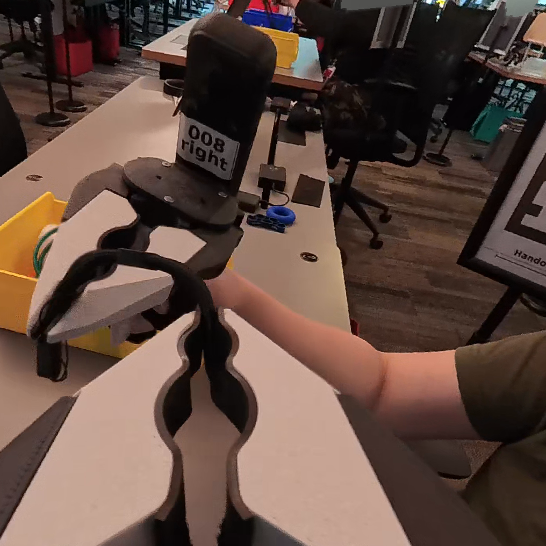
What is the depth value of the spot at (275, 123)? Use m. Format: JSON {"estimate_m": 1.692}
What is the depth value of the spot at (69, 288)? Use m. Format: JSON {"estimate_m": 0.165}
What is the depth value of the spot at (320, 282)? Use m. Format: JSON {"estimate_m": 0.790}
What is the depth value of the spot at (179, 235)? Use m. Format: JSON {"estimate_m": 0.235}
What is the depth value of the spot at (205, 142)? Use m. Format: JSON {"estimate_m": 0.273}
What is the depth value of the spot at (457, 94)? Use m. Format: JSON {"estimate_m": 5.324}
